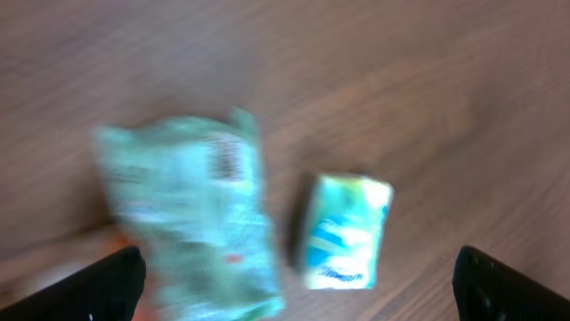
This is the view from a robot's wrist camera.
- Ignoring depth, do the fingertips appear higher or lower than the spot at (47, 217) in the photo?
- lower
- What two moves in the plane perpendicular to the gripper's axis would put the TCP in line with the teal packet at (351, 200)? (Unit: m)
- right: 0.041 meters / down: 0.028 meters
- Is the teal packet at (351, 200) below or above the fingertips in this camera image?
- above
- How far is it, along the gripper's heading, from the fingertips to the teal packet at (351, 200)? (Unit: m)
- 0.080 meters
